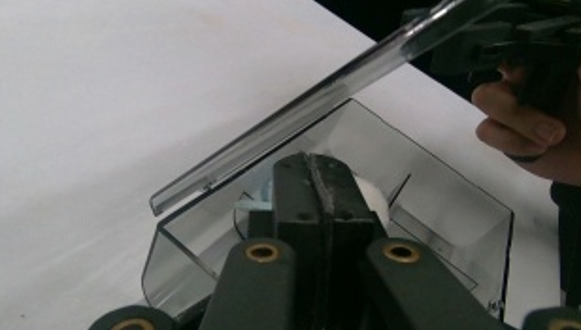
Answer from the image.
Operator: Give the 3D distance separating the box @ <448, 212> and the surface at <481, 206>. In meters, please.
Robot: About 0.022 m, straight-line.
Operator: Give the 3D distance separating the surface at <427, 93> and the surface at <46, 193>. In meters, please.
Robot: About 0.440 m, straight-line.
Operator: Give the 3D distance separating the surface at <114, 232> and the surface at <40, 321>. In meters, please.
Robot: About 0.048 m, straight-line.
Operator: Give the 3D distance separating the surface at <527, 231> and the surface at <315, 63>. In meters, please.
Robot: About 0.245 m, straight-line.
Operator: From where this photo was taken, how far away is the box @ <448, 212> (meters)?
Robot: Estimated at 0.273 m.
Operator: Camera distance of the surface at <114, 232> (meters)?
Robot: Its depth is about 0.174 m.
